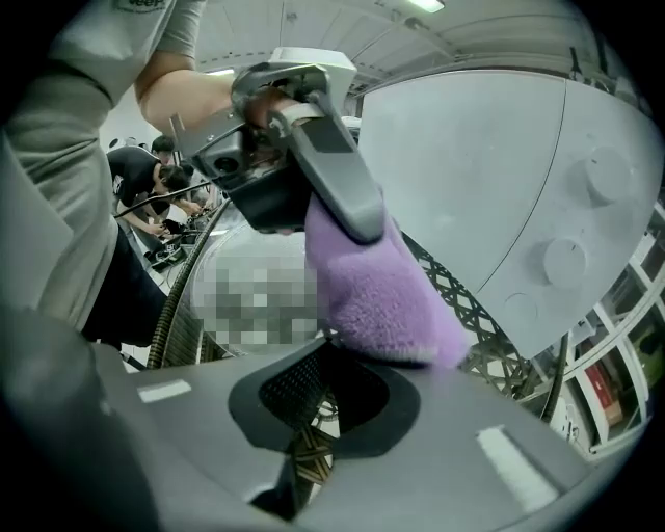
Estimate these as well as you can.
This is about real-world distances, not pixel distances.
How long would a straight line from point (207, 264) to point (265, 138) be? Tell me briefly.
The distance separating point (207, 264) and point (265, 138) is roughly 6.2 in.
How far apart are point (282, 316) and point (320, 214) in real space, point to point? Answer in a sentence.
Measured point to point, point (282, 316) and point (320, 214) are 4.1 in apart.
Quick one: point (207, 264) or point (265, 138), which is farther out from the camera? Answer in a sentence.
Of point (265, 138) and point (207, 264), the one with the larger depth is point (207, 264).
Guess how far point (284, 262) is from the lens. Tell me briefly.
Point (284, 262) appears at a camera distance of 7.8 in.
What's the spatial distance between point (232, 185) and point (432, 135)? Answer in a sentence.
The direct distance between point (232, 185) and point (432, 135) works out to 9.6 in.
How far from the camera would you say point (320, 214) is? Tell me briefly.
Point (320, 214) is at a depth of 4.1 in.
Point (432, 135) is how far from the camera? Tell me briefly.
Point (432, 135) has a depth from the camera of 5.8 in.
